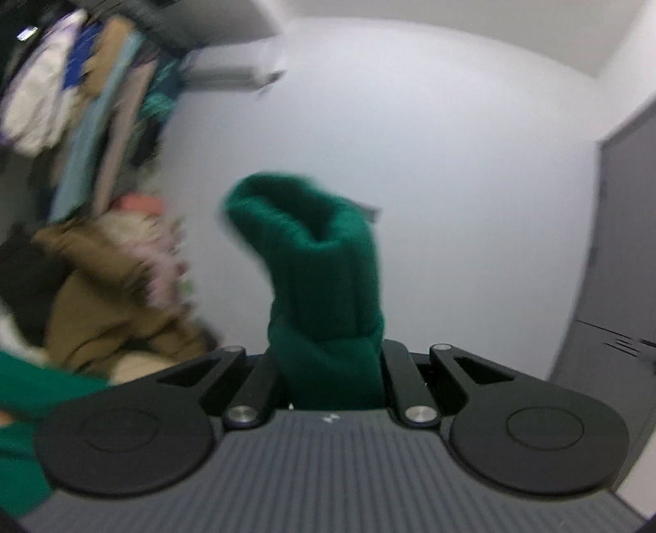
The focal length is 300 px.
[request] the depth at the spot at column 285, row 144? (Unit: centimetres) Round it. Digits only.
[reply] 185
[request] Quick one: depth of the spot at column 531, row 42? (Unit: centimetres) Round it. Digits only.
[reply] 133
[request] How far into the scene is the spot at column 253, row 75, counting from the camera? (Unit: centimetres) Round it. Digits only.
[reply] 184
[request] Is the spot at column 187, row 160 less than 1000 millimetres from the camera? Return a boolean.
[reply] false
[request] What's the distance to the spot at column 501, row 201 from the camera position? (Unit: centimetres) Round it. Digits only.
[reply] 150
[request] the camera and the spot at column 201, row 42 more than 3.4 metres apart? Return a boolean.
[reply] false
